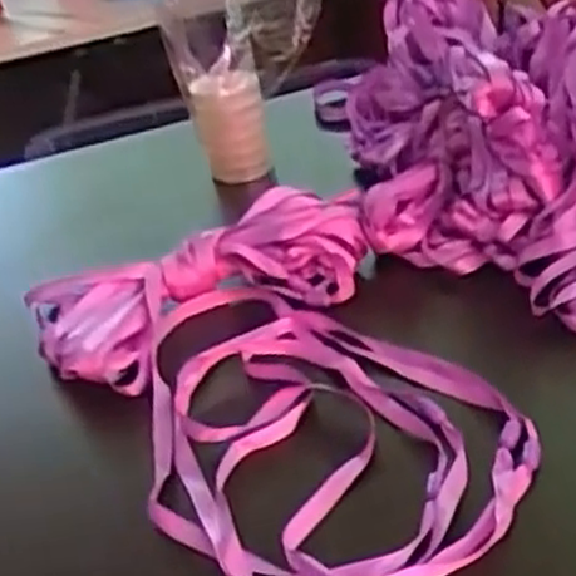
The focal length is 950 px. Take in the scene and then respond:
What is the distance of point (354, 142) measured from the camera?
74.9 centimetres

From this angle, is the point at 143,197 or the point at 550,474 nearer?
the point at 550,474

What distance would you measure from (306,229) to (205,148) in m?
0.197

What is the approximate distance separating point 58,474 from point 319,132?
368 millimetres

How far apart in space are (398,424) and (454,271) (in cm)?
15.2

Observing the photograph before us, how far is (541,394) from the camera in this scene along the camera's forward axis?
21.75 inches

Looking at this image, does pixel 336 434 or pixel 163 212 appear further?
pixel 163 212

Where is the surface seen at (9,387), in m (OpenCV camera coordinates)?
(-0.231, 0.086, 0.837)

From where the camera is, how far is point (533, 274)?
56.3 cm

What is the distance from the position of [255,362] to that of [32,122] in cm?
88.6

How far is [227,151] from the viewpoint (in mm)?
761

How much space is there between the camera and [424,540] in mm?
399

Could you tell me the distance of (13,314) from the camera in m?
0.809

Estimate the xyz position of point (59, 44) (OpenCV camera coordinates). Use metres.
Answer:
(-0.282, -0.303, 1.312)

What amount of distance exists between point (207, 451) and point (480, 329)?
0.189 meters

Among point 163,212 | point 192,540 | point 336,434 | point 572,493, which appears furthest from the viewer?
point 163,212

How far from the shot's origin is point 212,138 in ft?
2.480

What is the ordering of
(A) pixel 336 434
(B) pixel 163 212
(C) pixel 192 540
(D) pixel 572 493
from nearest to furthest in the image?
(C) pixel 192 540 → (A) pixel 336 434 → (D) pixel 572 493 → (B) pixel 163 212

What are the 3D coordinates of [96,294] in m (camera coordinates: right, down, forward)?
(-0.111, 0.005, 0.588)

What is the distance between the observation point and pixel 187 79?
2.430ft

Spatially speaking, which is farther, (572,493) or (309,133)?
(309,133)

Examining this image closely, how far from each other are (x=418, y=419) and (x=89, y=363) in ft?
0.620

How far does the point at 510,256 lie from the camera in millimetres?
580
